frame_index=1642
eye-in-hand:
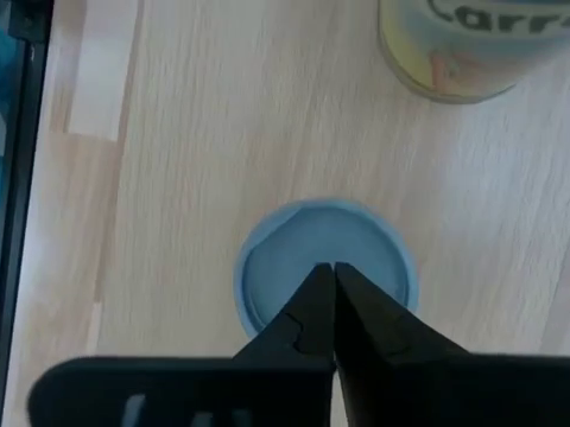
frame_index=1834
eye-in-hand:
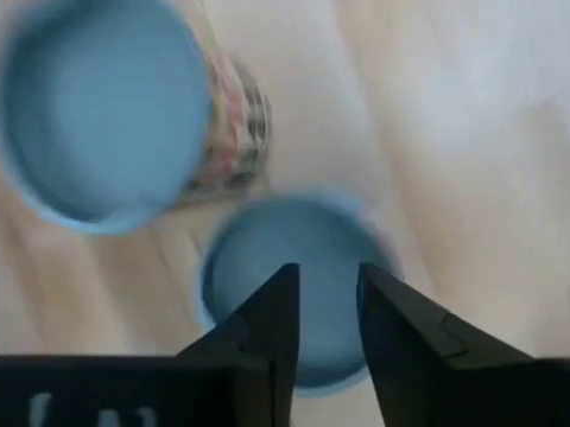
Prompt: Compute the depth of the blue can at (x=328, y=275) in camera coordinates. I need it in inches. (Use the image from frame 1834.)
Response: Somewhere near 5.8 inches.

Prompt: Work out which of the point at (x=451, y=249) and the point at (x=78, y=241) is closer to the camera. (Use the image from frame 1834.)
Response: The point at (x=451, y=249), by the look of it.

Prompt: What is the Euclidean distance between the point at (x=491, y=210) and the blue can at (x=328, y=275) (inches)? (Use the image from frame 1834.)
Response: Close to 2.5 inches.

